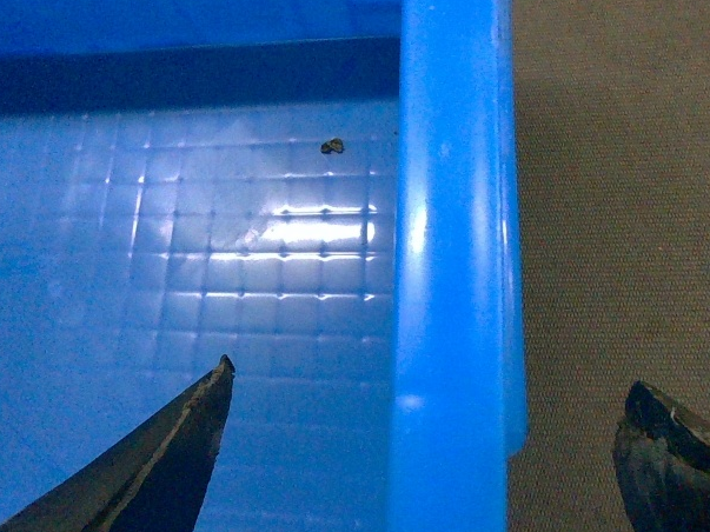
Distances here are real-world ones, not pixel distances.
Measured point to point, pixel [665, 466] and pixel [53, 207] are 30.8 cm apart.
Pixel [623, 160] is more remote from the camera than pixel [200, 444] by 14.6 cm.
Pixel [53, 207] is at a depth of 27.6 cm.
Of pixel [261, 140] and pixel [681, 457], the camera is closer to pixel [681, 457].
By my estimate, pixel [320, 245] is 24.0 cm from the camera.
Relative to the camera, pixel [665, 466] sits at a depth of 8.2 cm.
